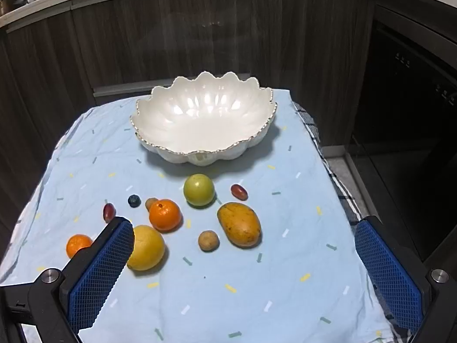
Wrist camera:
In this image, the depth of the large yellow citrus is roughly 29.8cm.
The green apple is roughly 4.7cm across.
